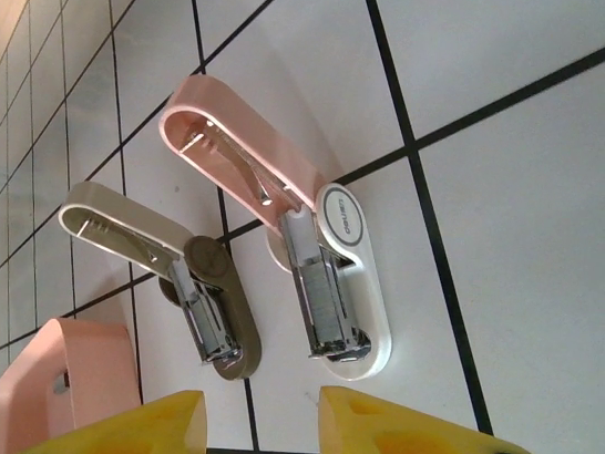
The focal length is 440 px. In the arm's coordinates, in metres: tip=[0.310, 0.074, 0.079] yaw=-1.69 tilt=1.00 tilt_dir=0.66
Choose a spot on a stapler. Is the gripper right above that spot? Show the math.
Stapler: pixel (198, 278)
Spot straight below the gripper: (421, 381)
Gap right in the picture ≈ -0.087 m
Gap up in the picture ≈ 0.039 m
Picture right, in the arm's axes = (cos(yaw), sin(yaw)) = (cos(-1.69), sin(-1.69)) = (-0.119, -0.993)
Picture up, in the arm's axes = (-sin(yaw), cos(yaw)) = (0.993, -0.119)
Move = gap right × picture right + gap up × picture up = -0.087 × (-0.119, -0.993) + 0.039 × (0.993, -0.119) = (0.049, 0.082) m
Target = tip + move = (0.310, 0.074) + (0.049, 0.082) = (0.359, 0.156) m
Distance to move = √(0.049² + 0.082²) = 0.096 m
Lined up (within 0.02 m)? 0.096 ≥ 0.02, so no
